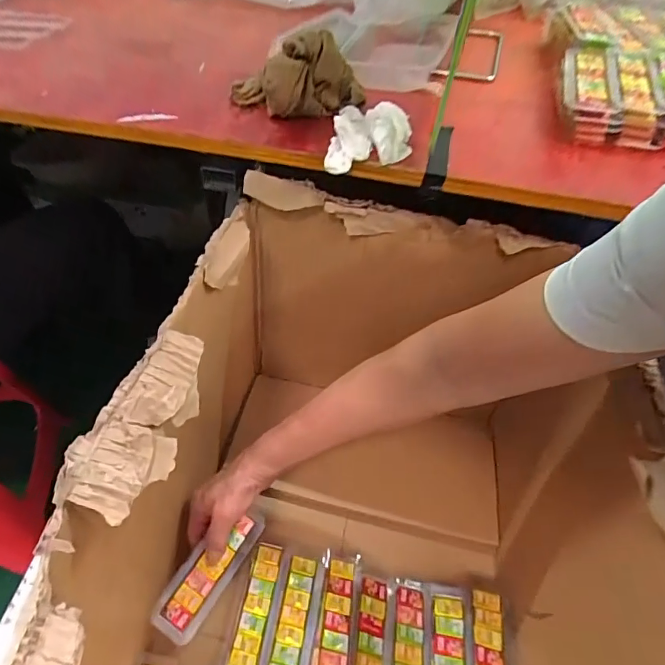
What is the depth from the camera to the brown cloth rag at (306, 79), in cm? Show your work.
Edge pixels: (230, 93), (365, 92)
Actual size across the view ≈ 12.7 cm
Apparent size = √((365 − 230)² + (93 − 92)²) = 135 px
Focal length ≈ 460 px
Depth = focal length × actual size / apparent size = 460 × 12.7 / 135 = 43.3 cm
